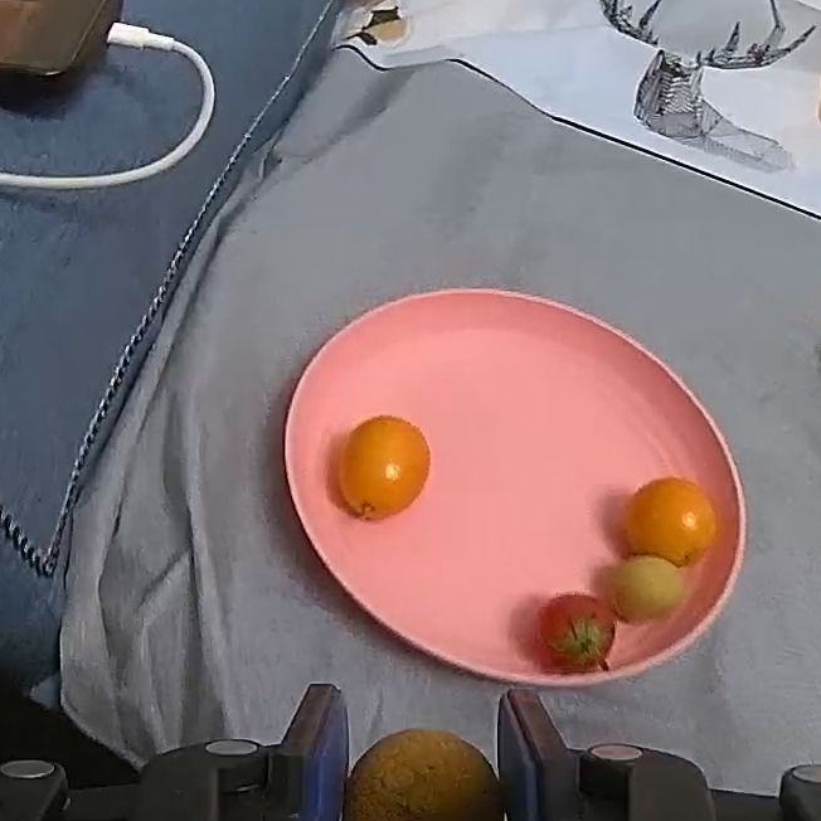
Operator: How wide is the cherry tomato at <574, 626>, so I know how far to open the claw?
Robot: ~3 cm.
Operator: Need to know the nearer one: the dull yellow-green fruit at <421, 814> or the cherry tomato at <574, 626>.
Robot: The dull yellow-green fruit.
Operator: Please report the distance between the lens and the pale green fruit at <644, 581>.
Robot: ~37 cm.
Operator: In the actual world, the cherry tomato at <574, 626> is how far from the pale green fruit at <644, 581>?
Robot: ~4 cm.
